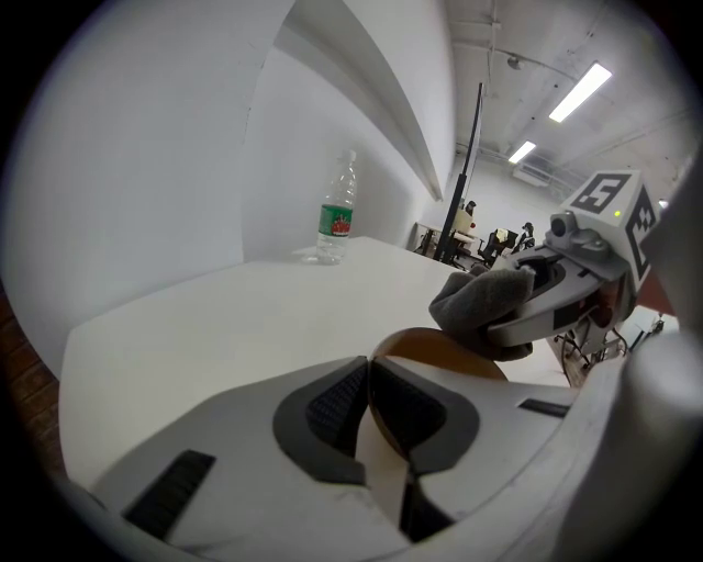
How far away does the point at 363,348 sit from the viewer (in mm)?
175

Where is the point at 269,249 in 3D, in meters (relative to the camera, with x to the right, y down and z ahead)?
(-0.312, -0.094, 0.527)

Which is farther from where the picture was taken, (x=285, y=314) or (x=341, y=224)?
(x=341, y=224)

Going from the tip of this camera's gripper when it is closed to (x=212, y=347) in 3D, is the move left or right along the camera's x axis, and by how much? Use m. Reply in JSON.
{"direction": "left", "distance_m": 0.157}

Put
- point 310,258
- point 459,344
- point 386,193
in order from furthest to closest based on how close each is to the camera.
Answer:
point 386,193, point 310,258, point 459,344

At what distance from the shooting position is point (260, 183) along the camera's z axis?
0.399 meters

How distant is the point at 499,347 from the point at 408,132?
141.4cm

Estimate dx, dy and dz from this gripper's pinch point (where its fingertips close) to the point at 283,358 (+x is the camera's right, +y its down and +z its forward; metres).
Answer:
(-0.082, 0.027, 0.033)

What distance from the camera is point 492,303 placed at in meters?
0.086

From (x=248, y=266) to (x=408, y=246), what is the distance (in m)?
2.523

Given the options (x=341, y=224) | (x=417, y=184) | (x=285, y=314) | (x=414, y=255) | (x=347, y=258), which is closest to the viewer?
(x=285, y=314)

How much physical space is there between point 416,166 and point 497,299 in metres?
1.969

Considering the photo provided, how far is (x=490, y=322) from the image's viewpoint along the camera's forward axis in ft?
0.319

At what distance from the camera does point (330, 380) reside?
0.072m

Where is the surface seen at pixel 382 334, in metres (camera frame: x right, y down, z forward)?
(0.030, 0.073, 0.201)

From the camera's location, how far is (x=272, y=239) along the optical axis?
1.714 ft

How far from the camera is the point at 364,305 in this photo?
247 millimetres

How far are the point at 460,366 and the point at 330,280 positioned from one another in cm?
23.5

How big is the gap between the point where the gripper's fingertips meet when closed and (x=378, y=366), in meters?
0.016

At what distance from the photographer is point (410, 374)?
0.077 metres

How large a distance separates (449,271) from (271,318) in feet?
1.662

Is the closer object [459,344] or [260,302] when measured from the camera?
[459,344]

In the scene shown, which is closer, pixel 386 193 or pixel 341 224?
pixel 341 224

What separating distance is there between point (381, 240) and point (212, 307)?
1388mm

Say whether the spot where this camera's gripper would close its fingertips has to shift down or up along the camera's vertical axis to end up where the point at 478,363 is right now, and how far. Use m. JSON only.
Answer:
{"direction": "down", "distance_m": 0.027}

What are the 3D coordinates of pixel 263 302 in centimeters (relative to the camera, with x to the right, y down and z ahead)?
(-13.1, 3.5, 20.5)

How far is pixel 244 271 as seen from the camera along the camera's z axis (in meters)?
0.258
